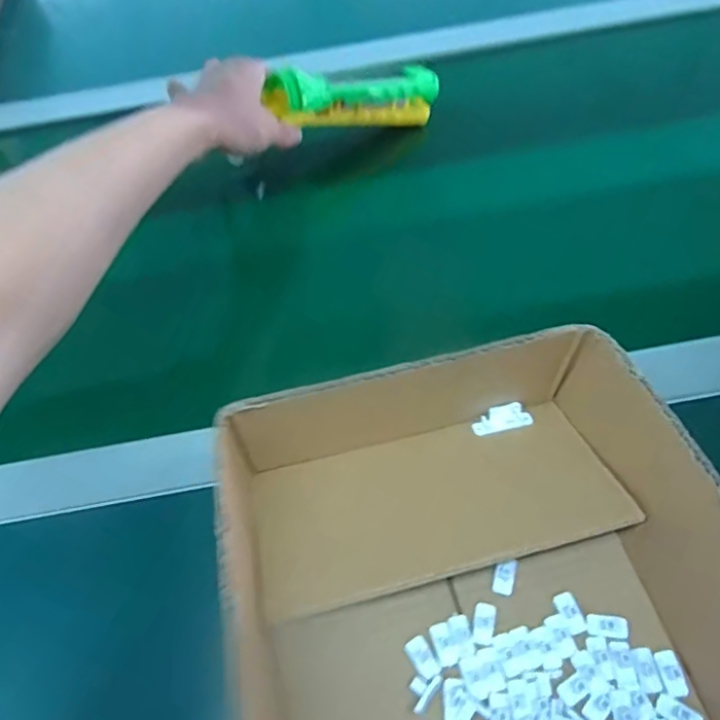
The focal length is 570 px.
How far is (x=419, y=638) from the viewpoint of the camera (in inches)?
11.88

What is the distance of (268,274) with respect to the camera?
539 mm

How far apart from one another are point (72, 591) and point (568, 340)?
336 millimetres

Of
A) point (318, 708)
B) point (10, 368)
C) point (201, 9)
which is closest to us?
point (10, 368)

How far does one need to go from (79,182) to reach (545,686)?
0.347 meters

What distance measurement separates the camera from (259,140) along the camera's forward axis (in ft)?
1.446

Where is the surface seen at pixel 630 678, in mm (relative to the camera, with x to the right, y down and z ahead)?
(134, 158, 284)

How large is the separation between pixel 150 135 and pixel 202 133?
2.07 inches

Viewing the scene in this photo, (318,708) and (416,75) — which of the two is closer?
(318,708)

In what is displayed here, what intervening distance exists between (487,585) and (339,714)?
0.100 m

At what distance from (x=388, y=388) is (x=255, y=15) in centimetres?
81.8

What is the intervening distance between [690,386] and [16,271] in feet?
1.285

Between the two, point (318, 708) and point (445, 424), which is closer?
point (318, 708)

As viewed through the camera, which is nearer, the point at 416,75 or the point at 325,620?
the point at 325,620

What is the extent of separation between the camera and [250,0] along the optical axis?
0.907 meters

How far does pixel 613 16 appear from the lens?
655 mm

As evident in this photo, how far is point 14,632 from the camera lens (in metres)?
0.343

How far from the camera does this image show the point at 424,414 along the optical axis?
0.349 metres

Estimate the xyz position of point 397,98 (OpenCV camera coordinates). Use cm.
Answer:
(3.6, -24.8, 54.3)

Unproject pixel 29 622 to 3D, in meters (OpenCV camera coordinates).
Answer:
(-0.200, 0.159, 0.346)

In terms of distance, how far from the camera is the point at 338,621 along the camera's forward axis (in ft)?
0.989

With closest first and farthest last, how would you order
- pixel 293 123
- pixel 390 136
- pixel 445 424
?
pixel 445 424, pixel 293 123, pixel 390 136

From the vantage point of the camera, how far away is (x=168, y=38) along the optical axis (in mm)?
929
